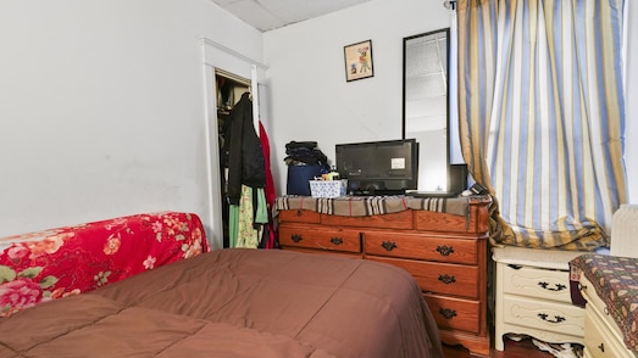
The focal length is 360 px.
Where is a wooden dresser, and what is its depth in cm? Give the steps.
Pixel: (415, 252)
Edges: (281, 211), (486, 289)
Size in the image = √((486 - 281)² + (289 - 211)²) = 219 px
True size ≈ 119.7 cm
Distance from the camera = focal length × true size / size in the image = 360 × 119.7 / 219 = 196.8 cm
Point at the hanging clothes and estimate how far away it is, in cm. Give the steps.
Pixel: (244, 177)
Edges: (242, 96), (247, 246)
Size in the image = √((247 - 242)² + (246 - 96)²) = 150 px
True size ≈ 98.6 cm
Distance from the camera = focal length × true size / size in the image = 360 × 98.6 / 150 = 236.6 cm
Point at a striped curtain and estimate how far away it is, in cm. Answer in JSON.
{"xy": [547, 104], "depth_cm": 202.5}
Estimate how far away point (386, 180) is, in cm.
232.4
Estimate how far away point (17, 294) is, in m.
1.32
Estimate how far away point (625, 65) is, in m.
1.90
